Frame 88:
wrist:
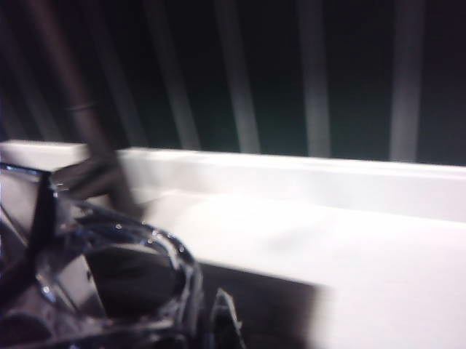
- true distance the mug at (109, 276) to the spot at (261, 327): 0.15 m.
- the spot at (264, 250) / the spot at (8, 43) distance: 0.42 m.
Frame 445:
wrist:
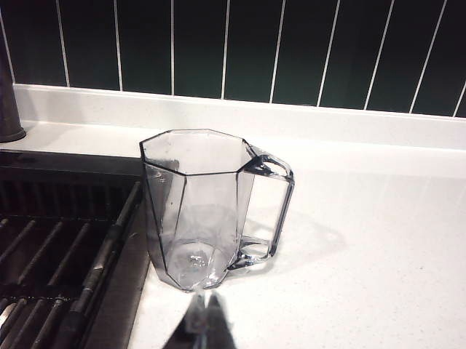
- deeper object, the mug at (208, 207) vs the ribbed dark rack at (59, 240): The ribbed dark rack.
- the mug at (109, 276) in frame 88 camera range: 0.31 m.
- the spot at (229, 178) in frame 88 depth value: 0.39 m.
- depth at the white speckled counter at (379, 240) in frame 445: 0.32 m.
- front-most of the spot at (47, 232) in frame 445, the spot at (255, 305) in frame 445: The spot at (255, 305) in frame 445.
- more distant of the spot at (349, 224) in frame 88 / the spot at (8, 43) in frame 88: The spot at (8, 43) in frame 88.
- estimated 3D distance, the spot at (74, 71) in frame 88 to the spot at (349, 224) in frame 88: 0.31 m.
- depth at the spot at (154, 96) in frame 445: 0.51 m.
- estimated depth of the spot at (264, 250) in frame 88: 0.32 m.
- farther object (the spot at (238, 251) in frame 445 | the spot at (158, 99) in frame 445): The spot at (158, 99) in frame 445.
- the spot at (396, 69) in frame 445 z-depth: 0.51 m.
